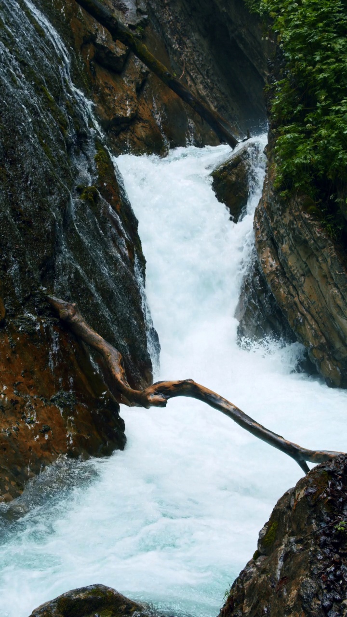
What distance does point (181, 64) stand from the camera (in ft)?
61.5

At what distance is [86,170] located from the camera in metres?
9.21

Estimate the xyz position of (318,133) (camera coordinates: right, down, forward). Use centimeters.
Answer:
(242, -293, 774)

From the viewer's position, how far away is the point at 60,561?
12.4 ft

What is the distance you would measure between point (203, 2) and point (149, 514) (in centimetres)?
1943

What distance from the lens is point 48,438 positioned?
16.5 feet

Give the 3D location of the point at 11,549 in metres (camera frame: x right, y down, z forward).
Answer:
(-1.34, 2.00, 3.84)

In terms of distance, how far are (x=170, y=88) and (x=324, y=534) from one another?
1632 cm

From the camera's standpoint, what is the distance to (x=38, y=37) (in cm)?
948

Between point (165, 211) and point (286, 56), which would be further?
point (165, 211)

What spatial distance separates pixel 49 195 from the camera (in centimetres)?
684

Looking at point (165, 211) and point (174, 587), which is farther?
point (165, 211)

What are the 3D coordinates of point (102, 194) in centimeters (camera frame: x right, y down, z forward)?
(-143, -229, 936)

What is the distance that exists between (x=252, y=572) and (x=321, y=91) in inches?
304

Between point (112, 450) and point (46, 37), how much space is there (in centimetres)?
905

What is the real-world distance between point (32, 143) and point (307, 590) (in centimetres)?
658

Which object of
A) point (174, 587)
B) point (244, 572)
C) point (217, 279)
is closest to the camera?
point (244, 572)

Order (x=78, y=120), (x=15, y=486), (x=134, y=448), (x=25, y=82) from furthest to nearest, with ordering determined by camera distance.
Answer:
(x=78, y=120)
(x=25, y=82)
(x=134, y=448)
(x=15, y=486)

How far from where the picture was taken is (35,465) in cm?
478

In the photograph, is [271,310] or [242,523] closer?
[242,523]

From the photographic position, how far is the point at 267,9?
1051cm

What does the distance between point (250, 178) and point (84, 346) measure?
8.82m

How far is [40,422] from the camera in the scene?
5.04 metres
